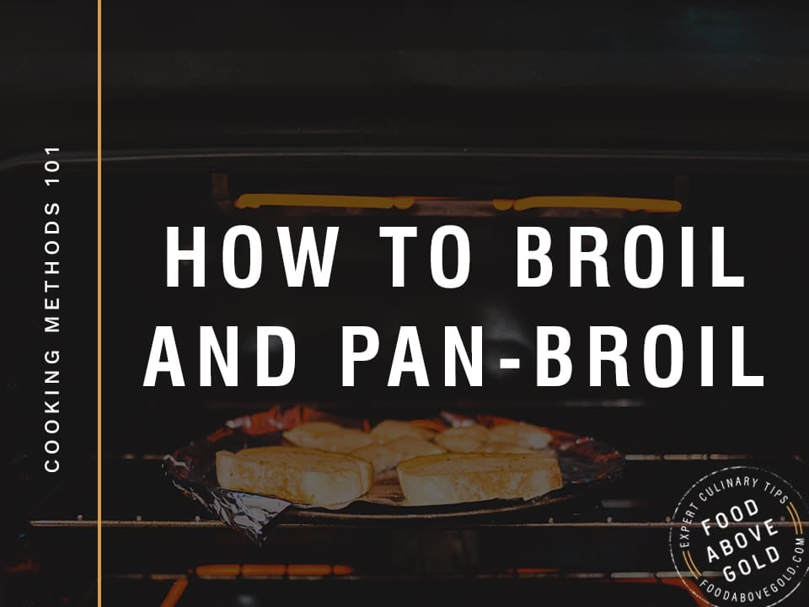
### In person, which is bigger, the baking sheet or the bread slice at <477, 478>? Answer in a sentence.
The baking sheet is larger.

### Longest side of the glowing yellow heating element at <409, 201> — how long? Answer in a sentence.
I make the glowing yellow heating element at <409, 201> about 29.5 centimeters.

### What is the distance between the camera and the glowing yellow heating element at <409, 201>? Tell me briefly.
Looks like 66.4 centimeters.

